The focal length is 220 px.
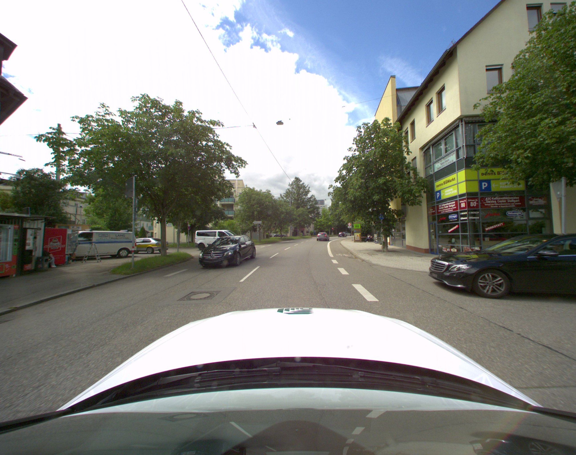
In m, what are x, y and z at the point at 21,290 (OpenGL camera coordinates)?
(-8.11, -1.90, -6.46)

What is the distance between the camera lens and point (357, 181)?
1557 cm

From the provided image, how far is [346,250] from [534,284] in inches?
613

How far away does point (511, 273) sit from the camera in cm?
477

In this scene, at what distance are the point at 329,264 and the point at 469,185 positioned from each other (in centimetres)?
876

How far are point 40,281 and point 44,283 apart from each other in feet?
2.00

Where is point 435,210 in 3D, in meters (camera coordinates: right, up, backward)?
(9.74, 1.05, -14.60)

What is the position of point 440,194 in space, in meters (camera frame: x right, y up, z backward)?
(9.64, 2.02, -14.01)

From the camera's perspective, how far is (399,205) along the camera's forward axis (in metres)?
18.6

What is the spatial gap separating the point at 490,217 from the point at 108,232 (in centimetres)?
2411

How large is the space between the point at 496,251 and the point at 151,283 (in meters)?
10.4

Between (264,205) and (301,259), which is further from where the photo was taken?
(264,205)

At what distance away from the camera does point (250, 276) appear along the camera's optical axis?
7.48 meters

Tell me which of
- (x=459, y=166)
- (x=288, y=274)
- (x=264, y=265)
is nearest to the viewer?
(x=288, y=274)

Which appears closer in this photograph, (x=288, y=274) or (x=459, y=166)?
(x=288, y=274)

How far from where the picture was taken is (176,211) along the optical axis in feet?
51.4

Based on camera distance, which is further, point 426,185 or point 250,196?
point 250,196

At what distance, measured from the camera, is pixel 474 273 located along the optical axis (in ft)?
16.3

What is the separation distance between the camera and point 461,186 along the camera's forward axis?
471 inches

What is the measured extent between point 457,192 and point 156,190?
18.5 m

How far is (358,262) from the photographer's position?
11.8 m

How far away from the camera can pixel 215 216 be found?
93.2 feet

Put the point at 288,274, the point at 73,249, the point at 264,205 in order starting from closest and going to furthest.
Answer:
the point at 288,274 < the point at 73,249 < the point at 264,205
